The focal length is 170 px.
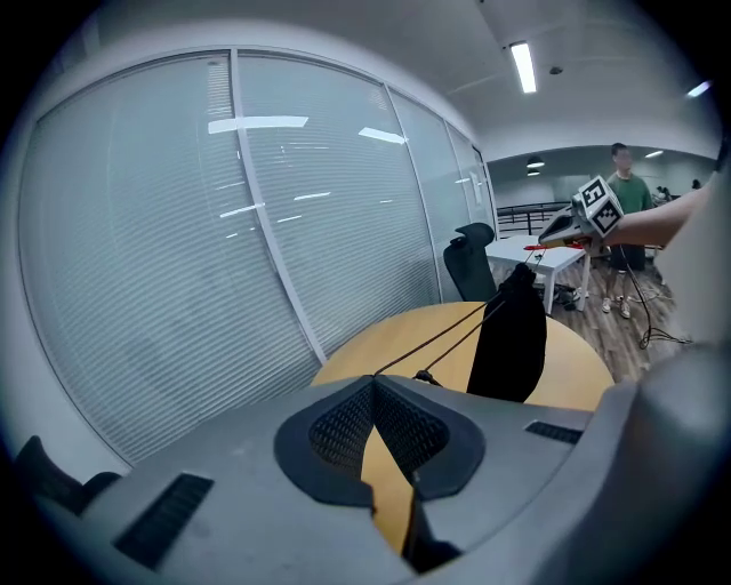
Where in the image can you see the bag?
(513, 344)

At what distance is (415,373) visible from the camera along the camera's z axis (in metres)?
0.506

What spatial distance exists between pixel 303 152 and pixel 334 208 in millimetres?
289

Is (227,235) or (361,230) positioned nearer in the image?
(227,235)

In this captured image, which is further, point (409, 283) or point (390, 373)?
point (409, 283)

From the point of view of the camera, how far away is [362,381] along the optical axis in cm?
9.7

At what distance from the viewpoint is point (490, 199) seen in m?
2.766

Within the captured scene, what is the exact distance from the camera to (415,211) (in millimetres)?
1115

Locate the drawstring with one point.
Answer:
(432, 339)

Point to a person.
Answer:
(626, 189)

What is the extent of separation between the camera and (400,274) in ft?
3.430

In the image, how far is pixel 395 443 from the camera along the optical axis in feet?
0.252

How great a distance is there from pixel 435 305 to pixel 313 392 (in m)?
0.885

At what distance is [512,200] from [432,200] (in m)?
3.900

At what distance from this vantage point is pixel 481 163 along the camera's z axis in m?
2.484

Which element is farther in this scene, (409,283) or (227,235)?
(409,283)

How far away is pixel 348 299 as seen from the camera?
0.818 metres

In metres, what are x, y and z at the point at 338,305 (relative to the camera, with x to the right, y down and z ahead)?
(-0.134, 0.066, 0.781)

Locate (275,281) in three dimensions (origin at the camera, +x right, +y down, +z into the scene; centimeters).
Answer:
(-34.4, -3.6, 60.0)

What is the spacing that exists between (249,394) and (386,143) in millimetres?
1518
